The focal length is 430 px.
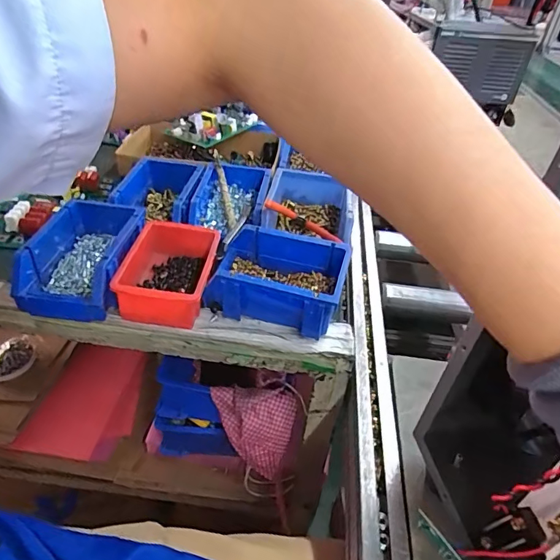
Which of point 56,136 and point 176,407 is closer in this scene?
point 56,136

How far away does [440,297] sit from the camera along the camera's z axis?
651 mm

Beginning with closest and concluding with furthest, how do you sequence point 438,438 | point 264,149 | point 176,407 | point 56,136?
1. point 56,136
2. point 438,438
3. point 176,407
4. point 264,149

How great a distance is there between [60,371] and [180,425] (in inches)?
12.82

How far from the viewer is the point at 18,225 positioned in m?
0.605

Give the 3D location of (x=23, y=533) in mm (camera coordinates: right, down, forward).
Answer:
(-236, 233, 398)

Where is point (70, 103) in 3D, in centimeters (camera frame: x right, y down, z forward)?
(-8.5, -7.1, 17.6)

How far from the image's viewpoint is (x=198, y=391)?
635 mm

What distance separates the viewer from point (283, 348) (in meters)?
0.495

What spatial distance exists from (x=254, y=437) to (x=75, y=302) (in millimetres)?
316

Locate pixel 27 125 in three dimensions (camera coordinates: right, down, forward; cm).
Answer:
(-9.8, -6.0, 16.9)

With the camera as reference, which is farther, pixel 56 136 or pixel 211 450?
pixel 211 450

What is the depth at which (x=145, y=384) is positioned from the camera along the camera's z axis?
2.801 ft

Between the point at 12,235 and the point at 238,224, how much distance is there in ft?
1.037

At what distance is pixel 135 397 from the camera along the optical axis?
837 millimetres

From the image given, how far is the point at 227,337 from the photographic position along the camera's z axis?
498 mm

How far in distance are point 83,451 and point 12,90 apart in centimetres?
74.6

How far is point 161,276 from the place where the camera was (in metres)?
0.558

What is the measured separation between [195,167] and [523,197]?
58.7 cm

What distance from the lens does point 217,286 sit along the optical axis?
493 millimetres

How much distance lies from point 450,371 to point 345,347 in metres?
0.165

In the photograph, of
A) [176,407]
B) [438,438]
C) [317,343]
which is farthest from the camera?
[176,407]

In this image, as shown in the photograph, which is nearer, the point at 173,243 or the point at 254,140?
the point at 173,243
